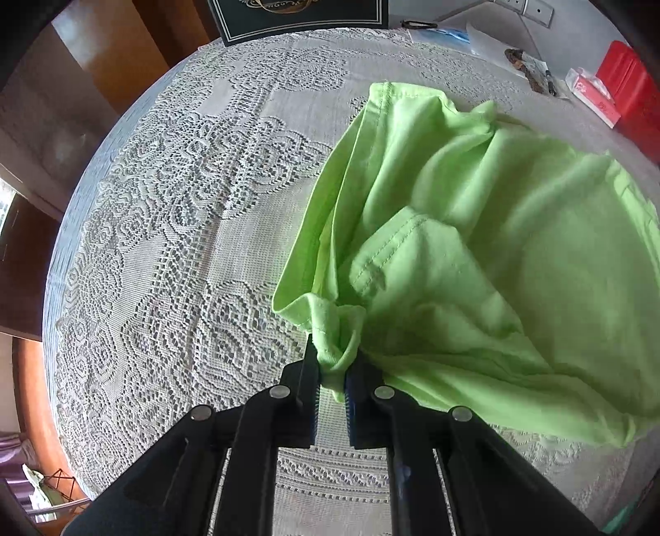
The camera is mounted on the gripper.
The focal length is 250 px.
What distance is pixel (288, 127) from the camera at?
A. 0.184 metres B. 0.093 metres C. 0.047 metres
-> A
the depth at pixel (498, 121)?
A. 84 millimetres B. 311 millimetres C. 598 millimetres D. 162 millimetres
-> D
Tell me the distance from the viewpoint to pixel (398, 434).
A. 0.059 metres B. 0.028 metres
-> A
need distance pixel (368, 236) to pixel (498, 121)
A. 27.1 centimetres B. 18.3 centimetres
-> B
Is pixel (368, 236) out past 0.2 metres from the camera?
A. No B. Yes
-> A
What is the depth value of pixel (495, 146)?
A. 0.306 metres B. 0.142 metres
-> B
